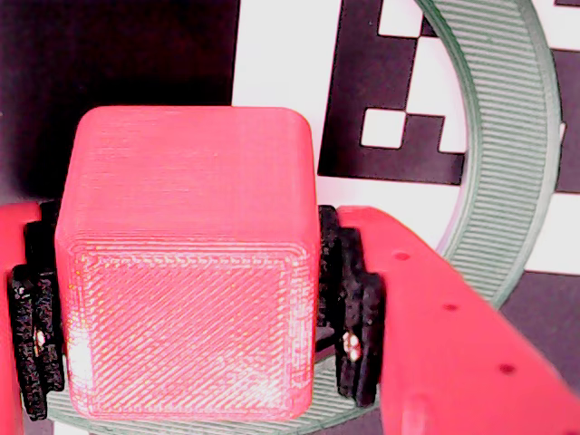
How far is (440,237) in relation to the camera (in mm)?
89

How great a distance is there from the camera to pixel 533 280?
91 mm

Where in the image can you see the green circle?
(507, 135)

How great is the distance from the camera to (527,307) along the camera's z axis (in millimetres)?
92

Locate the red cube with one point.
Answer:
(187, 262)

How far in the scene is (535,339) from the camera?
0.309 ft

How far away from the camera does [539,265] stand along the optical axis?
0.293ft

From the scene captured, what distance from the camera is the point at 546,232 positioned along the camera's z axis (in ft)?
0.286

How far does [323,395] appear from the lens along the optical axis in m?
0.095
